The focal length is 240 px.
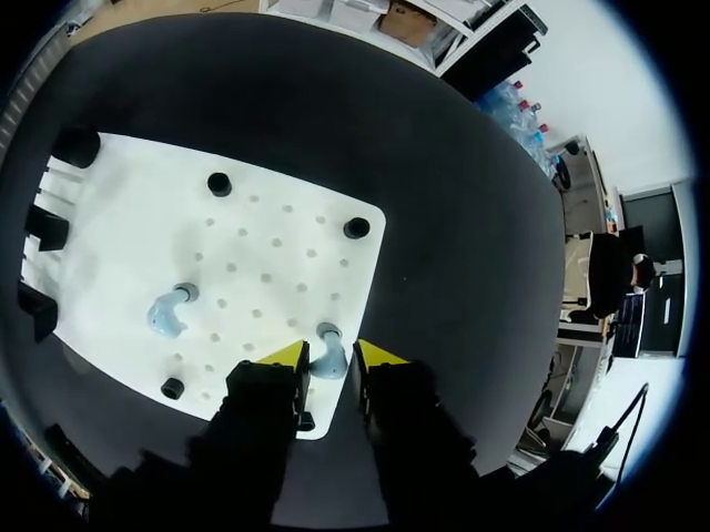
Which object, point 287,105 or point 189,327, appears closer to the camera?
point 189,327

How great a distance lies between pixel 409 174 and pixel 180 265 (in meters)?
0.16

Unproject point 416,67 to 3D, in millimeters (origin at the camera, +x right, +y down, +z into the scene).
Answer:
(81, -205, 179)

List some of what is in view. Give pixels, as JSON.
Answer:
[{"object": "pale blue earbud", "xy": [328, 354]}]

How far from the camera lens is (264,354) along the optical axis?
0.386ft

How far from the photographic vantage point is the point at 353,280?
0.14 meters

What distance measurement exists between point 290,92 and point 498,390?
35.0 centimetres

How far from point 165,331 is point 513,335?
0.968ft

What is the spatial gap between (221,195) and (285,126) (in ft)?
0.21

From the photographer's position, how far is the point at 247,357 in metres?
0.12

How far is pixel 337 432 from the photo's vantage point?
5.24 inches

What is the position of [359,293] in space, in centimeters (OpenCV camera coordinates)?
(1.1, 2.0, 13.8)

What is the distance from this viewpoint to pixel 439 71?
992mm

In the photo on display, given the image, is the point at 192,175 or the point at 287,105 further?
the point at 287,105

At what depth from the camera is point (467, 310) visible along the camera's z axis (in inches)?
6.81

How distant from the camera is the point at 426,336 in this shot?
0.519 ft

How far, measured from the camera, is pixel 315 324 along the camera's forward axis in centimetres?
12.8
